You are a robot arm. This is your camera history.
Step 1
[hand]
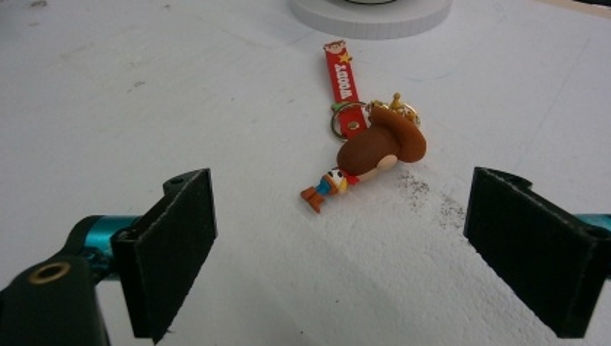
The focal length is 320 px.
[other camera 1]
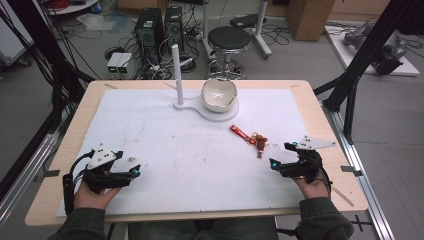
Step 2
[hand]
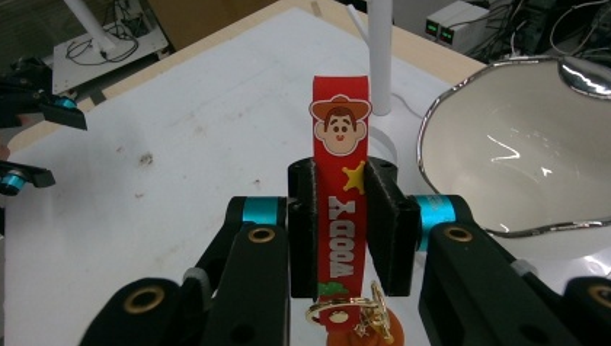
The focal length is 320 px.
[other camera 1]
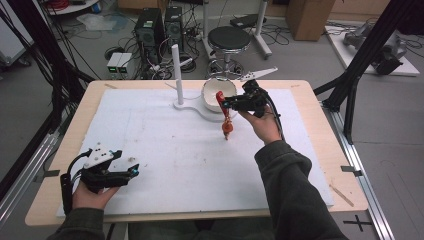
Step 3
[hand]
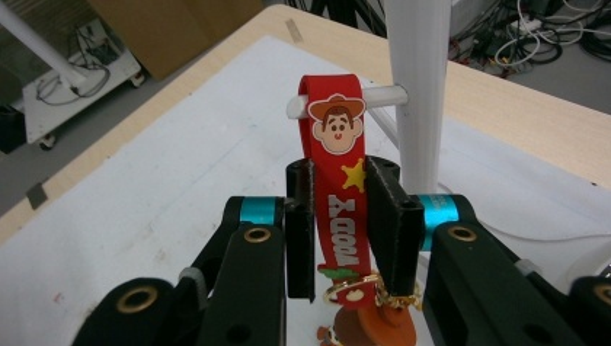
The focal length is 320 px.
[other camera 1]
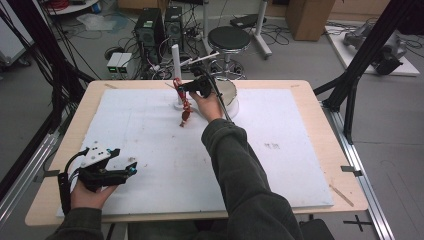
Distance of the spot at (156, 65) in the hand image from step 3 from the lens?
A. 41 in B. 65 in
B

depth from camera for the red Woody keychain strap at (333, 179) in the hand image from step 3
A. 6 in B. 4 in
B

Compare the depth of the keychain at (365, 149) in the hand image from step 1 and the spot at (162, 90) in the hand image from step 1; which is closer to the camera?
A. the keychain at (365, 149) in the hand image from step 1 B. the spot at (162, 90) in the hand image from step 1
A

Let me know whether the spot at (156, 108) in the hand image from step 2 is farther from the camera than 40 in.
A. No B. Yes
A

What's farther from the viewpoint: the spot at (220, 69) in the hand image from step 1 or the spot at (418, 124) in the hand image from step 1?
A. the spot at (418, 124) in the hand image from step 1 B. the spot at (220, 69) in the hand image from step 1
B

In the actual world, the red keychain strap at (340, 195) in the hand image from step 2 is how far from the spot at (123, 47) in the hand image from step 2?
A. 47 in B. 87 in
B

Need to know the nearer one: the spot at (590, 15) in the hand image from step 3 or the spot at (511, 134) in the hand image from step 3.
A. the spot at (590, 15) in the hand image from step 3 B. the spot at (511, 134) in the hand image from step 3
B

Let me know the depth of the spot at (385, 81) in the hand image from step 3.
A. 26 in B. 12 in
B

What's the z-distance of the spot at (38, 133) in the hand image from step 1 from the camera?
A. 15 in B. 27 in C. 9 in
C

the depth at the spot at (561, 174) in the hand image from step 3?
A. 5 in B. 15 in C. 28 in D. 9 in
D

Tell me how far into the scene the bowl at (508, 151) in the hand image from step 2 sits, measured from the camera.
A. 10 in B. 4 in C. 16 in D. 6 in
A

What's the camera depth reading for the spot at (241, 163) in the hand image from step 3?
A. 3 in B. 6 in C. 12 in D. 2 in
C

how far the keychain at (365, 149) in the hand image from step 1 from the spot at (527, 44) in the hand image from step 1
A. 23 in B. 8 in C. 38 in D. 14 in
B

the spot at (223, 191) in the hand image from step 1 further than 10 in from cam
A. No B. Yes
A

